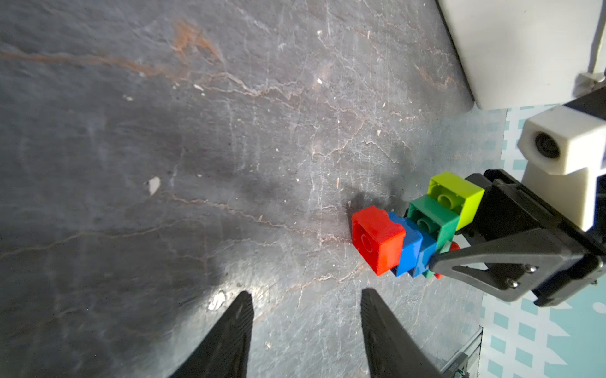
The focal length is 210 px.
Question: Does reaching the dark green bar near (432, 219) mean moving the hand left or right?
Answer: right

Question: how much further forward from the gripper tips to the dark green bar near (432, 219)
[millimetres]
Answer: roughly 75 millimeters

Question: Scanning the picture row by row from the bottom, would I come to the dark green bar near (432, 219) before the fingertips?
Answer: no

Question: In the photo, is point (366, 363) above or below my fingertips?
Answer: below

